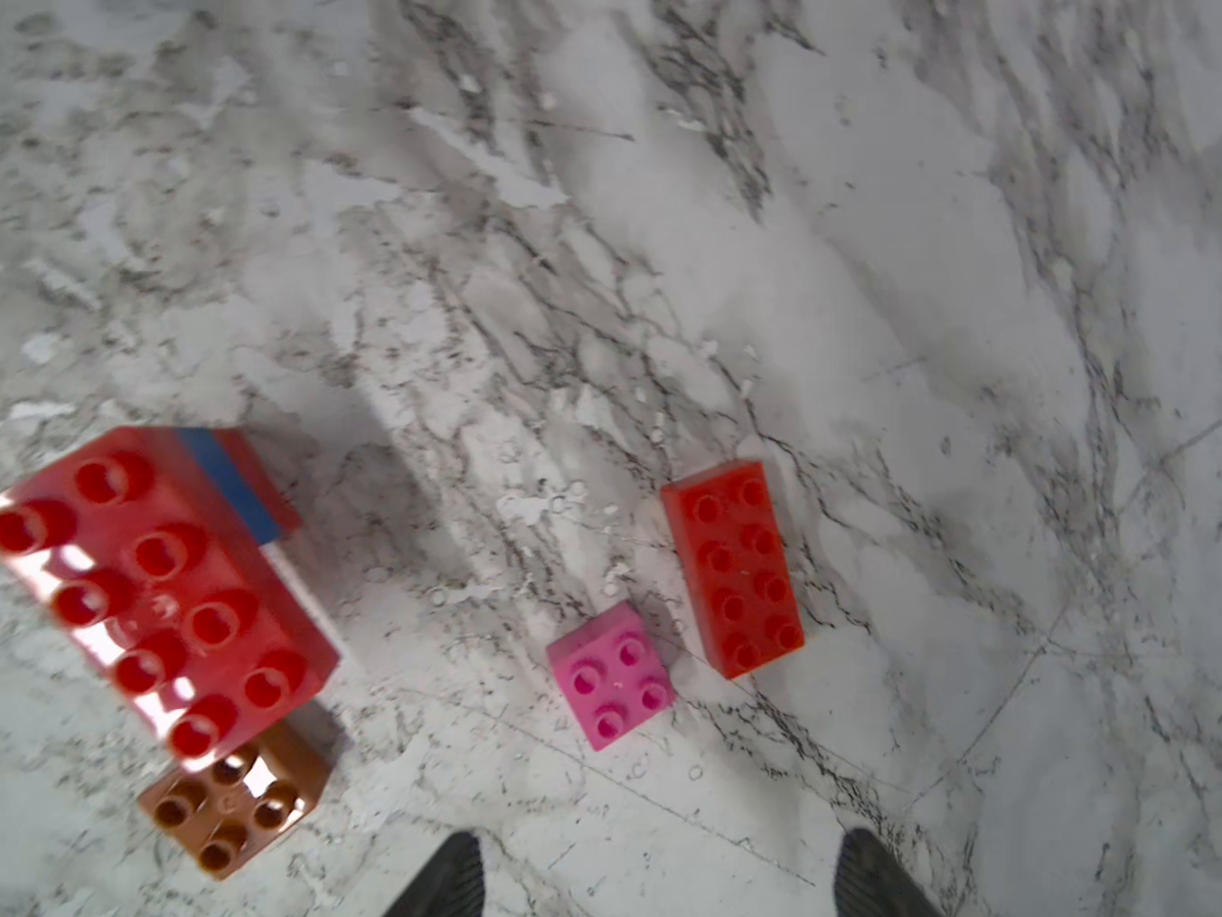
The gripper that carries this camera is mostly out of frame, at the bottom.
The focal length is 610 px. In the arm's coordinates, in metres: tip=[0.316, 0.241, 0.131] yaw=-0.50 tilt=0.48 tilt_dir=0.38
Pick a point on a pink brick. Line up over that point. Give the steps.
Pink brick: pixel (609, 678)
Where the gripper would land: (566, 667)
Error right in the image ≈ 0.014 m
Error up in the image ≈ -0.005 m
Image right, in the arm's axes = (cos(yaw), sin(yaw)) = (cos(-0.50), sin(-0.50)) = (0.878, -0.479)
Image up, in the arm's axes = (-sin(yaw), cos(yaw)) = (0.479, 0.878)
Move = error right · image right + error up · image up = 0.014 · (0.878, -0.479) + (-0.005) · (0.479, 0.878) = (0.010, -0.011) m
Goal = tip + move = (0.316, 0.241) + (0.010, -0.011) = (0.326, 0.230) m
Length of the move = √(0.010² + (-0.011)²) = 0.015 m
Lined up to begin with (within 0.02 m)? 0.015 < 0.02, so yes
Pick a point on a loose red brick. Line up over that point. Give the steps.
Loose red brick: pixel (734, 568)
Where the gripper would land: (566, 667)
Error right in the image ≈ 0.054 m
Error up in the image ≈ 0.027 m
Image right, in the arm's axes = (cos(yaw), sin(yaw)) = (cos(-0.50), sin(-0.50)) = (0.878, -0.479)
Image up, in the arm's axes = (-sin(yaw), cos(yaw)) = (0.479, 0.878)
Move = error right · image right + error up · image up = 0.054 · (0.878, -0.479) + 0.027 · (0.479, 0.878) = (0.060, -0.002) m
Goal = tip + move = (0.316, 0.241) + (0.060, -0.002) = (0.376, 0.239) m
Length of the move = √(0.060² + (-0.002)²) = 0.060 m
Lined up to begin with (within 0.02 m)? 0.060 ≥ 0.02, so no
